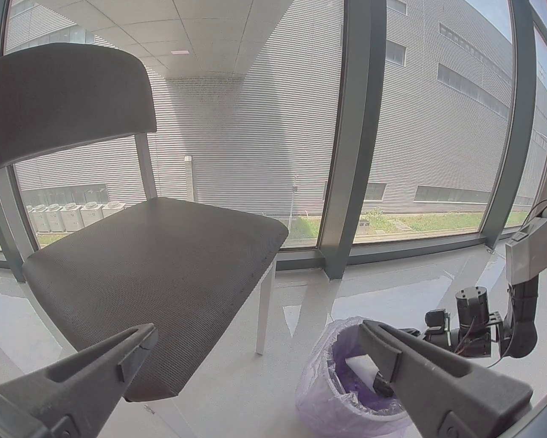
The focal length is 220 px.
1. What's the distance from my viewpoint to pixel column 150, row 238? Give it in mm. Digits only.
328
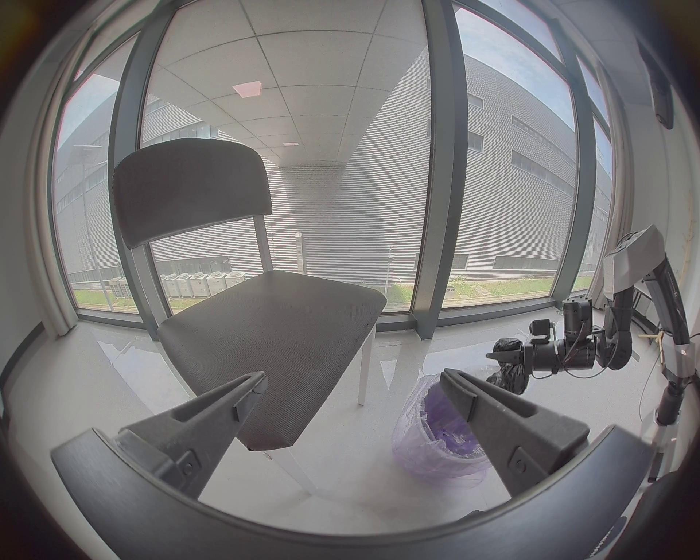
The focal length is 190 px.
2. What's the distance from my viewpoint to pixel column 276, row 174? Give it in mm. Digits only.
665
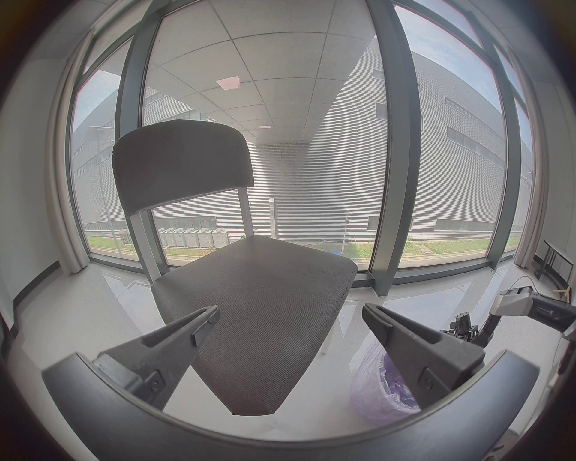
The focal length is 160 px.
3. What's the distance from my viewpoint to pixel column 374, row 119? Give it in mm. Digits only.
585
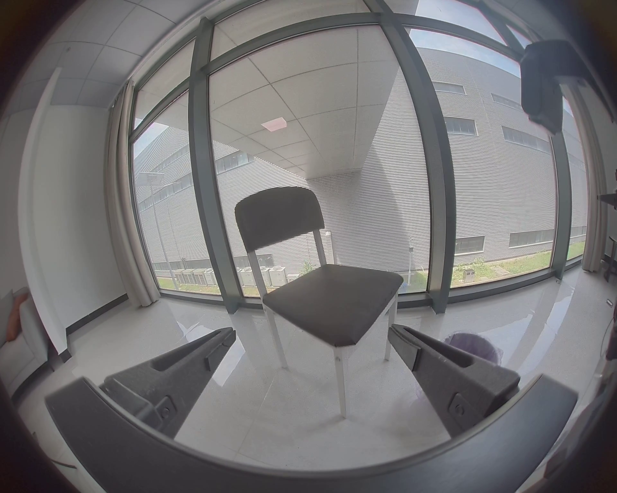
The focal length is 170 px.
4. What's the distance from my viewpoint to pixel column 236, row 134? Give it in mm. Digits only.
963
